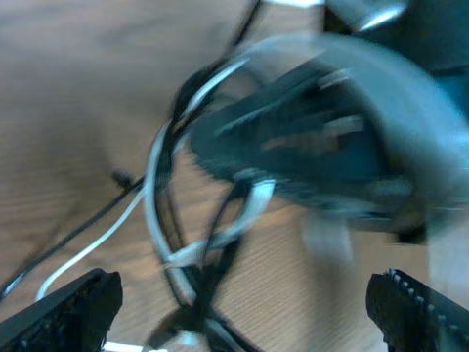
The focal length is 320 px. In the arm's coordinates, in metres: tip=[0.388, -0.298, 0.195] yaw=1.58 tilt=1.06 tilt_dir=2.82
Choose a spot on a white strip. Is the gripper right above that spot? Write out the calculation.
White strip: at (109, 233)
Going straight down, the gripper lands at: (115, 328)
Offset right in the image ≈ -0.019 m
Offset up in the image ≈ 0.072 m
Image right, in the arm's axes = (cos(yaw), sin(yaw)) = (cos(1.58), sin(1.58)) = (-0.009, 1.000)
Image up, in the arm's axes = (-sin(yaw), cos(yaw)) = (-1.000, -0.009)
Move = offset right × image right + offset up × image up = -0.019 × (-0.009, 1.000) + 0.072 × (-1.000, -0.009) = (-0.072, -0.020) m
New position = tip + move = (0.388, -0.298) + (-0.072, -0.020) = (0.316, -0.318) m
Length of the move = √((-0.072)² + (-0.020)²) = 0.075 m
Lined up (within 0.02 m)? 0.075 ≥ 0.02, so no
